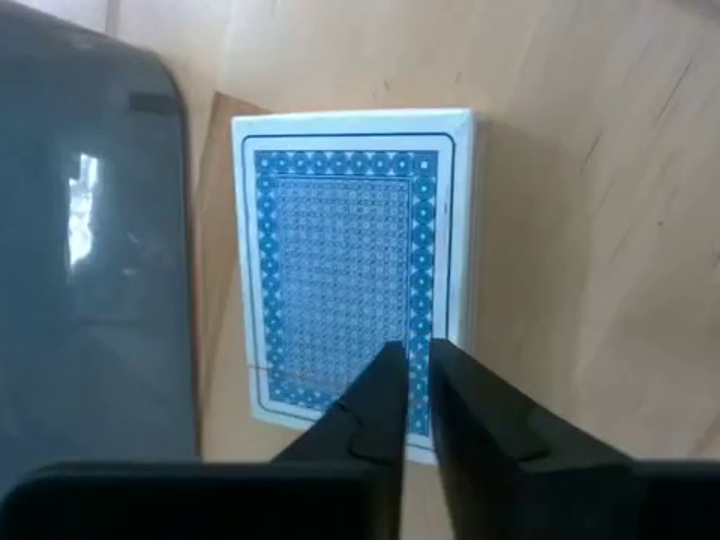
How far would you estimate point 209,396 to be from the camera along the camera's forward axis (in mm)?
173

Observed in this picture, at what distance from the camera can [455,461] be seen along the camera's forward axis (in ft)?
0.26

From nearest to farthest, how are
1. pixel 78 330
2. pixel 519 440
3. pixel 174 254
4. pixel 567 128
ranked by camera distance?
1. pixel 519 440
2. pixel 567 128
3. pixel 78 330
4. pixel 174 254

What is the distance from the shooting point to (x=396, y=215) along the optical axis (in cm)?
11.9

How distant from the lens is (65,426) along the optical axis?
136 mm

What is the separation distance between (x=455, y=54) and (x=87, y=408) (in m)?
0.14

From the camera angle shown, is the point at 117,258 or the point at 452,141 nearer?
the point at 452,141

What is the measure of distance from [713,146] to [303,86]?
9.9 centimetres

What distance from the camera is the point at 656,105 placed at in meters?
0.10

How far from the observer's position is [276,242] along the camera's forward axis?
0.14 meters

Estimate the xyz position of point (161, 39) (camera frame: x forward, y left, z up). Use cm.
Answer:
(15.0, 6.1, 7.0)

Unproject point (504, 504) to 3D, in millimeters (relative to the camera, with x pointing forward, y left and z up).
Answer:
(59, -18, -29)

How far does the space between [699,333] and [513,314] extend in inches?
1.61

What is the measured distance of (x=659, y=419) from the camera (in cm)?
11.3

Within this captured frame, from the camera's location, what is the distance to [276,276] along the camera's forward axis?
13.8 cm

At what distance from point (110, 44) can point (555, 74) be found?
12.1 cm

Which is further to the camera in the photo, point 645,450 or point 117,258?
point 117,258
